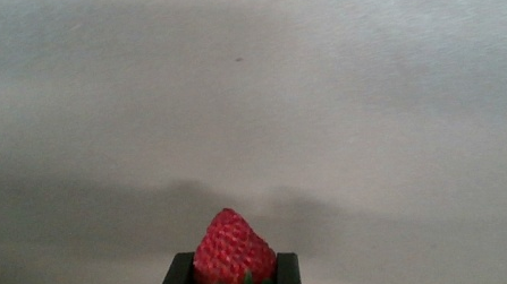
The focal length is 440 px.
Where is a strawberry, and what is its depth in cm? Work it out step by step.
Location: (230, 251)
Edge pixels: (193, 269), (276, 269)
Span in the image = 276 - 193 = 83 px
Physical span: about 2.8 cm
Distance from the camera = focal length * physical span / span in the image = 440 * 2.8 / 83 = 14.8 cm
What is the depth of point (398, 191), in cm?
19.4
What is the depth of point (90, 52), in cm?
17.8
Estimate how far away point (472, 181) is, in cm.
19.3
